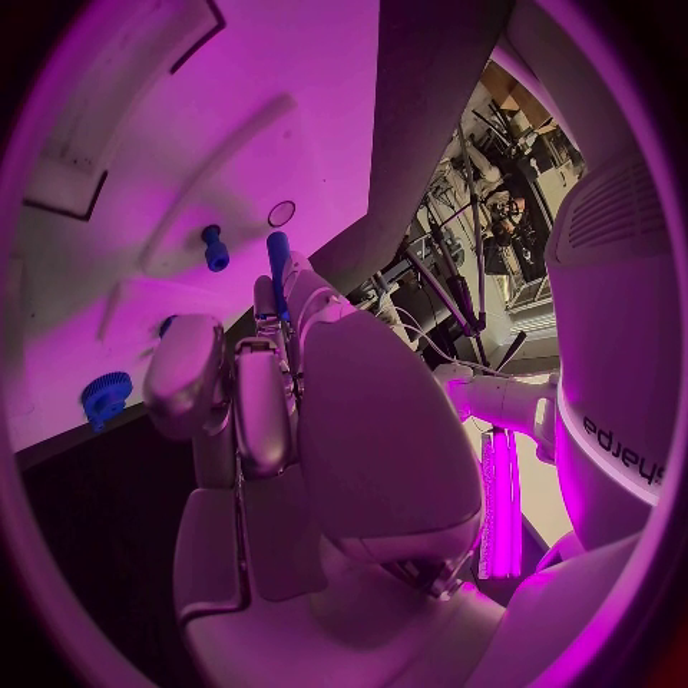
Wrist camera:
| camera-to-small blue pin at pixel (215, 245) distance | 3.6 inches |
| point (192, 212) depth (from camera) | 3.0 inches |
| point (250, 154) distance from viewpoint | 2.9 inches |
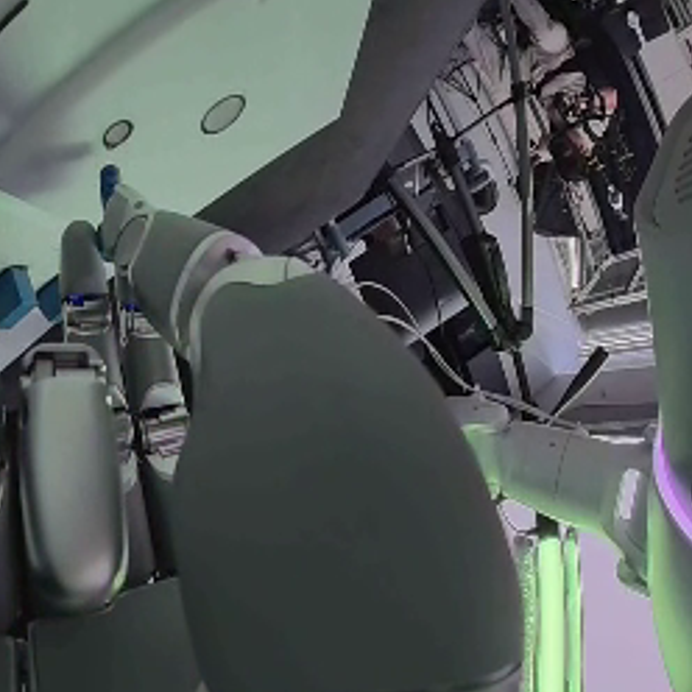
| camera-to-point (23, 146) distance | 3.2 inches |
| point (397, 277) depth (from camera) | 66.4 inches |
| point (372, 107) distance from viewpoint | 11.8 inches |
